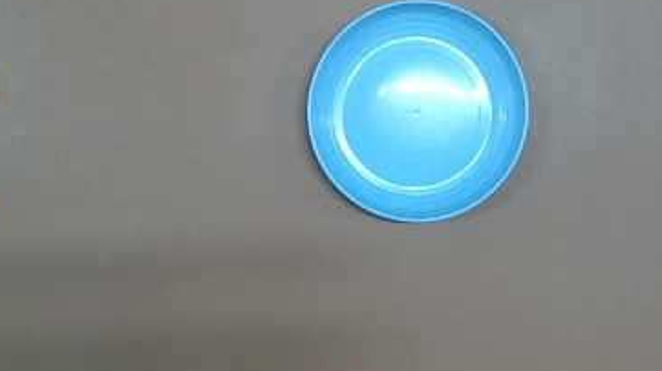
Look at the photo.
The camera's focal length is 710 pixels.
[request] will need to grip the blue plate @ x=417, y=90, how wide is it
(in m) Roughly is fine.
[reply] I'd estimate 0.20m.
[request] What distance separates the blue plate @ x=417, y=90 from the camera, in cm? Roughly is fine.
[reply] The blue plate @ x=417, y=90 sits about 65cm away.
